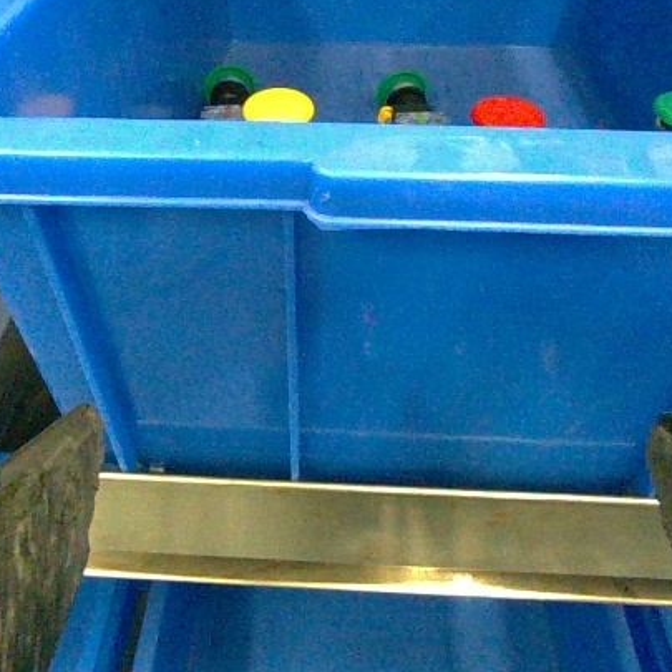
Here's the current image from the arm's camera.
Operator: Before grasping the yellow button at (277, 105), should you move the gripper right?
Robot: no
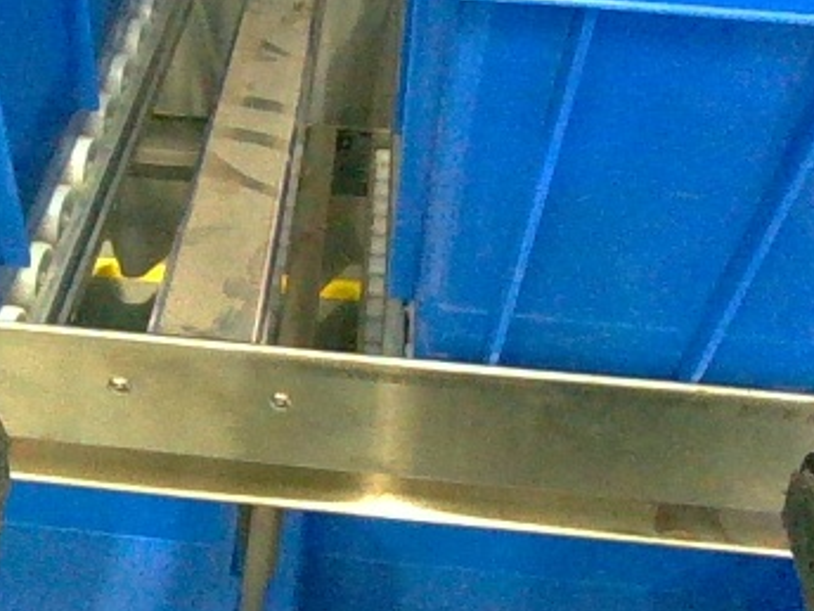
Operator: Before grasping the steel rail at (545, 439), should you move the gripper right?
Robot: yes
